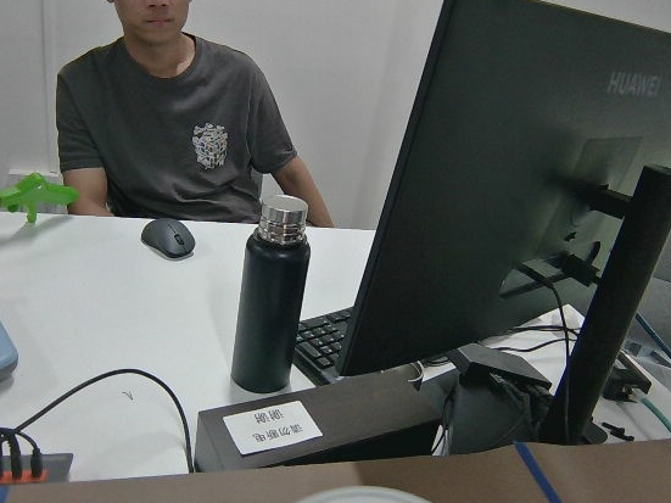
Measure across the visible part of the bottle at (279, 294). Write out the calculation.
Physical size ≈ 6.6 cm
Edges: (241, 290), (302, 297)
Size in pixels = √((302 − 241)² + (297 − 290)²) = 61 px
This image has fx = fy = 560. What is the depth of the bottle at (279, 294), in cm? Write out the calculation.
Depth = focal length × physical size / size in pixels = 560 × 6.6 / 61 = 60.6 cm
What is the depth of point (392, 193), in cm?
40.3
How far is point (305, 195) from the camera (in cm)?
141.5
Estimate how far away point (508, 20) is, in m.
0.373
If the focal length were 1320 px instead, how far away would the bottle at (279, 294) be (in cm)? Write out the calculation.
Depth = focal length × physical size / size in pixels = 1320 × 6.6 / 61 = 142.8 cm
